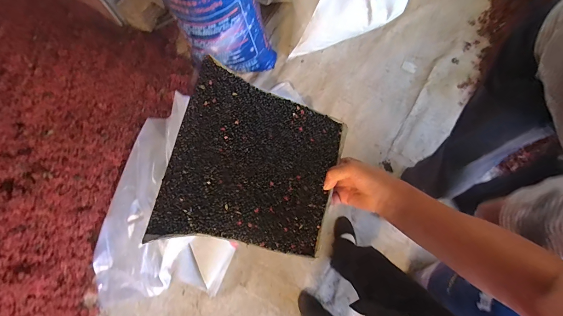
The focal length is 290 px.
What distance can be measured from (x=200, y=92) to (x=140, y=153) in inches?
40.83

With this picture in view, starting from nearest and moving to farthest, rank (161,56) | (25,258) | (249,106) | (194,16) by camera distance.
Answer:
(249,106)
(194,16)
(25,258)
(161,56)

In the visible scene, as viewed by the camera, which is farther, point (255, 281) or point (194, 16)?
point (255, 281)

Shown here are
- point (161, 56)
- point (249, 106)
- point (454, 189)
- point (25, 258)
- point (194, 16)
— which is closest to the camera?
point (249, 106)

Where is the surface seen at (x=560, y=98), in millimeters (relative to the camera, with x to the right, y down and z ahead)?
(492, -104, 513)

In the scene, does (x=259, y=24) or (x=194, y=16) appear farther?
(x=259, y=24)

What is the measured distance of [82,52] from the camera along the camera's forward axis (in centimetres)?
138.2

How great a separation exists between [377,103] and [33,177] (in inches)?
60.97

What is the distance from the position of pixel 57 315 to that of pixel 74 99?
91.7 cm

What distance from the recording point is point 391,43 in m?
1.39

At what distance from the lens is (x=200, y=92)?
422 mm

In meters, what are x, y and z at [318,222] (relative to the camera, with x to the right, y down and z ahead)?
(0.054, 0.092, 0.416)

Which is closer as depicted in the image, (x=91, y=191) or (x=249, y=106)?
(x=249, y=106)

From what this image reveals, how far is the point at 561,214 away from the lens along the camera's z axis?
38.9cm

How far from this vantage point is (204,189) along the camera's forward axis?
0.39 meters

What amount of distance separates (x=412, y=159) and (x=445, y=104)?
12.65 inches

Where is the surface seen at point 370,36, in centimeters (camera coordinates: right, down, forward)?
(42.5, -57.8, 138.3)

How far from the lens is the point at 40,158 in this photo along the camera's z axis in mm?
1253

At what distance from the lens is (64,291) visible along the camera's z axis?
120.8 cm

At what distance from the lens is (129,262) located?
1.26m

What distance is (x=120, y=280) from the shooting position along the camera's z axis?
1249 millimetres

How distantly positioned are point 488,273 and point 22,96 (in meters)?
1.73

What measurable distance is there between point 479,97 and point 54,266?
1.62 metres
